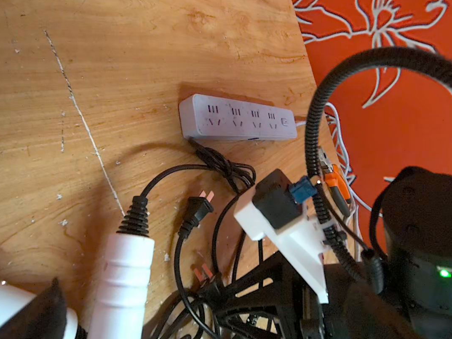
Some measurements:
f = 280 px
The side offset from the fingertips to the white power strip at (212,117) works out to 0.9 cm right.
Only counting the approach direction, the white power strip at (212,117) is forward of the fingertip plane by 23.4 cm.
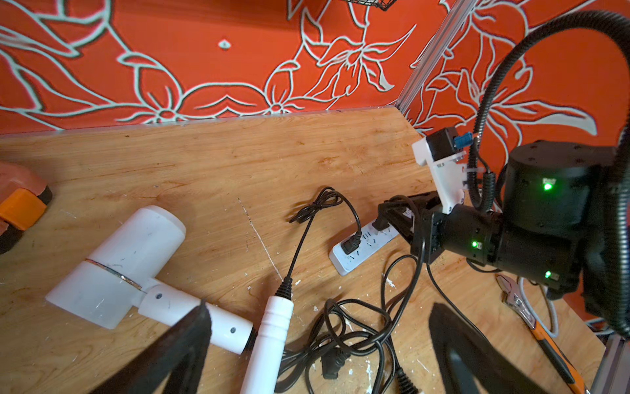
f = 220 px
The side offset from the fingertips to the white power strip works out to 10.0 cm right.
Only counting the approach direction, the black plug at (333,360) is forward of the fingertip plane by 9.2 cm.
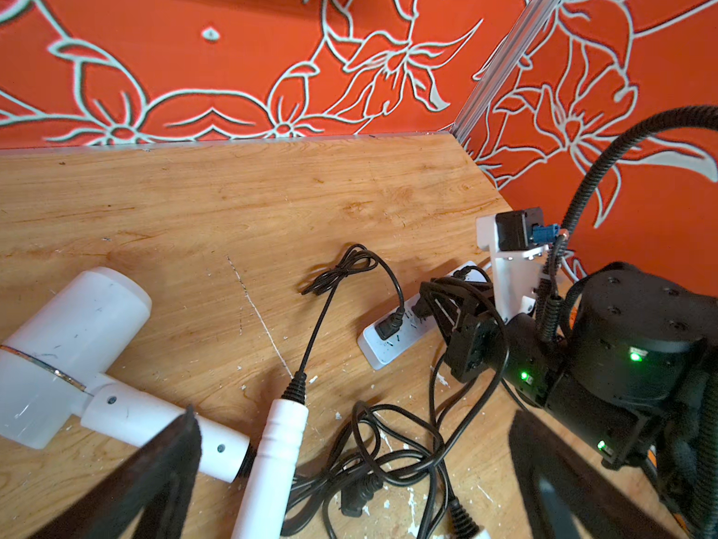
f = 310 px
The side offset from the fingertips to the black plug at (358,493) works out to 0.5 cm right.
Only counting the approach direction, the white power strip is forward of the fingertip plane by 20.5 cm.
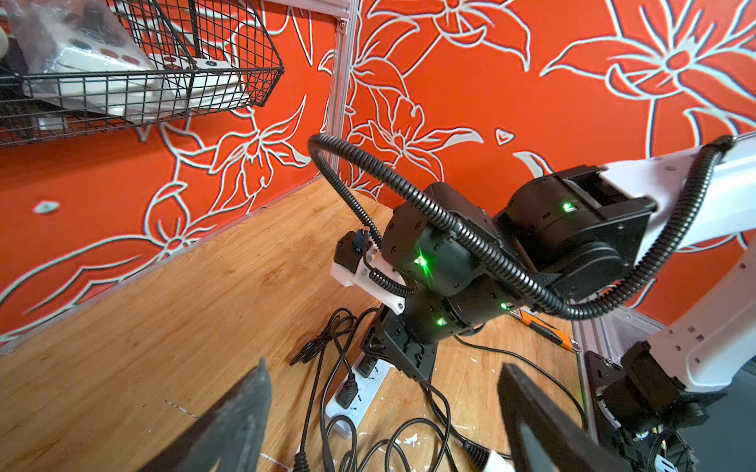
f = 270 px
The side offset from the fingertips to the power strip works out to 1.9 cm left.
Only counting the approach direction, the power strip is forward of the fingertip plane by 16.8 cm.
